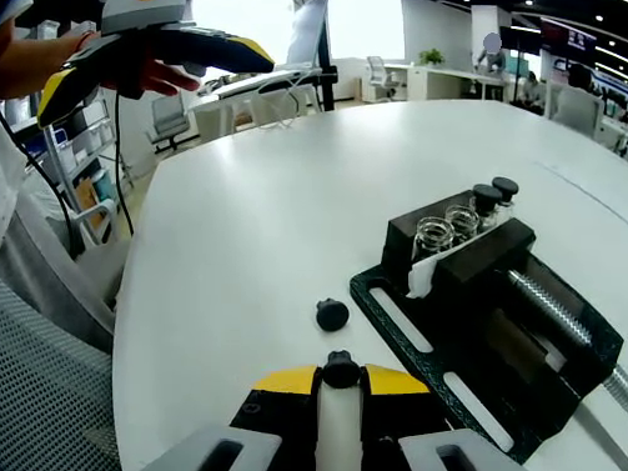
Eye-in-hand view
From the spot at pixel (224, 414) to the dark rubber stopper at (338, 371) it is 6.7 cm.
From where the picture was taken, the spot at pixel (139, 141) is about 285.6 cm away.
Ranking the spot at pixel (458, 139) and the dark rubber stopper at (338, 371) by depth, the farther comes out as the spot at pixel (458, 139).
A string stretched from the spot at pixel (365, 350) to the spot at pixel (476, 76) would measure 390.3 cm.
The spot at pixel (201, 228) and the spot at pixel (320, 314) differ in depth, and the closer of them is the spot at pixel (320, 314).
